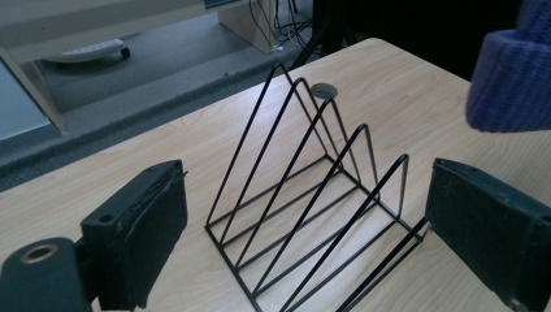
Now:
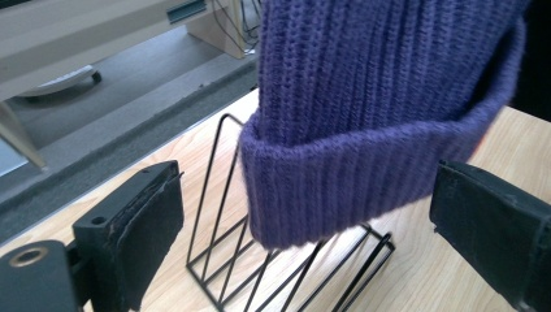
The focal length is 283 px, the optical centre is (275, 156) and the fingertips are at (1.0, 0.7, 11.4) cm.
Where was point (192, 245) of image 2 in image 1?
[215, 206]
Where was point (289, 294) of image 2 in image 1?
[311, 269]
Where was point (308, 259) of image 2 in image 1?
[335, 237]
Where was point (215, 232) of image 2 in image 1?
[242, 195]
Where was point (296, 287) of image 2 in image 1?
[319, 264]
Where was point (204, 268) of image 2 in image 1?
[225, 231]
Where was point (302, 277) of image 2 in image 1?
[326, 254]
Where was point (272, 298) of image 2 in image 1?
[291, 270]
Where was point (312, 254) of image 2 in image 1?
[340, 232]
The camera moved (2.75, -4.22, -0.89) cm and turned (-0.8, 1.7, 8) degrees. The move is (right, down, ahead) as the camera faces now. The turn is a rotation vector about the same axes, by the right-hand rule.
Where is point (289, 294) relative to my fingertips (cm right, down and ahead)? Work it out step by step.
In image 1: (311, 269)
Lens distortion: small
With the camera's turn undone = (311, 269) rotated by (0.8, -1.7, -8) degrees = (317, 259)
Parallax in y = 259 - 294 = -35 px
Pixels from centre = 259 - 156 = 103 px
Depth = (focal length · move down - pixels from centre · move ahead) / parallax = (283 · (-4.22) - 103 · (-0.89)) / (-35) = (-1194.26 - (-91.67)) / (-35) = -1102.59 / (-35) = 31.5 cm
Right of the camera = (x - centre x) · depth / focal length = (289 - 275) · 31.5 / 283 = 1.6 cm
Down from the camera = (y - centre y) · depth / focal length = (294 - 156) · 31.5 / 283 = 15.4 cm
Offset = (right, down, depth) - fingertips = (1.6, 15.4, 31.5) - (1.0, 0.7, 11.4) = (0.6, 14.7, 20.1) cm
Would closing now pinch that exact spot? no
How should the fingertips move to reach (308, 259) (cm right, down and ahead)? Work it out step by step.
In image 1: (335, 237)
Lens distortion: small
With the camera's turn undone = (335, 237) rotated by (0.8, -1.7, -8) degrees = (336, 224)
Parallax in y = 224 - 259 = -35 px
Pixels from centre = 224 - 156 = 68 px
Depth = (focal length · move down - pixels from centre · move ahead) / parallax = (283 · (-4.22) - 68 · (-0.89)) / (-35) = (-1194.26 - (-60.52)) / (-35) = -1133.74 / (-35) = 32.4 cm
Right of the camera = (x - centre x) · depth / focal length = (308 - 275) · 32.4 / 283 = 3.8 cm
Down from the camera = (y - centre y) · depth / focal length = (259 - 156) · 32.4 / 283 = 11.8 cm
Offset = (right, down, depth) - fingertips = (3.8, 11.8, 32.4) - (1.0, 0.7, 11.4) = (2.8, 11.1, 21.0) cm
Would closing now pinch that exact spot? no
